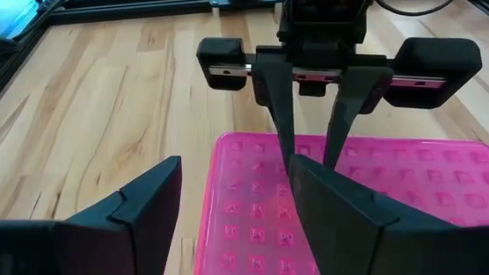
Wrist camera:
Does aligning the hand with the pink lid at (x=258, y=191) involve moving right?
yep
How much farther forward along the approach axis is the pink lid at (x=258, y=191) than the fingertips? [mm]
76
